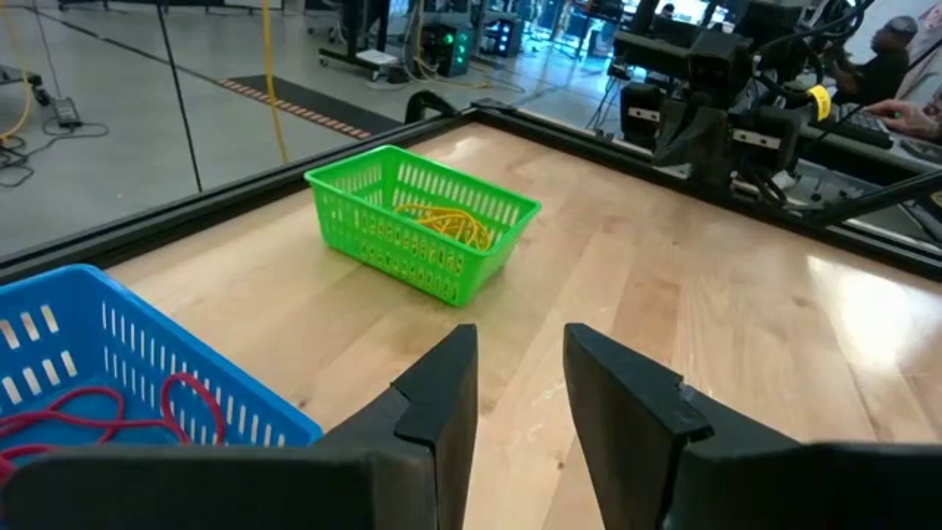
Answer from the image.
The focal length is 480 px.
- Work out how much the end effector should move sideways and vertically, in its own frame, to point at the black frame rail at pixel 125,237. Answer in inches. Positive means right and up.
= [-9.4, -1.2]
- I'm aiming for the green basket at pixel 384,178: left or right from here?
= left
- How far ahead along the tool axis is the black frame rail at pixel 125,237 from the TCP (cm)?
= 19.9
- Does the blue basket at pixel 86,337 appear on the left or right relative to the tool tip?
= left
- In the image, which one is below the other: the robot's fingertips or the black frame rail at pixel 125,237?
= the robot's fingertips
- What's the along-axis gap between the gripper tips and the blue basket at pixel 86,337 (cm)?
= 9.9
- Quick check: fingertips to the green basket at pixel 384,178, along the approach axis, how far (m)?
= 0.330
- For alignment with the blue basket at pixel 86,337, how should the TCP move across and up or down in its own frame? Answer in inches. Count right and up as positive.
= [-7.6, -2.0]
